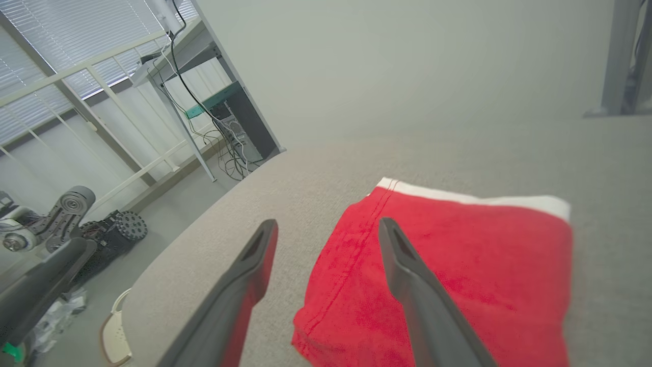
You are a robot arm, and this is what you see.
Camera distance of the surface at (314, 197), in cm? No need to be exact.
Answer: Approximately 38 centimetres.
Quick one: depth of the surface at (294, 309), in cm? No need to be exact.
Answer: Approximately 23 centimetres.
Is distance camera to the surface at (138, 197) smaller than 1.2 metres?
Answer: No.
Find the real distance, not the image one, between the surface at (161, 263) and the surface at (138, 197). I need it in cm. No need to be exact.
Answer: Approximately 199 centimetres.
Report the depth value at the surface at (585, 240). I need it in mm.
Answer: Approximately 170 millimetres.
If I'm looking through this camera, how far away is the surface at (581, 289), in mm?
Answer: Approximately 148 millimetres.
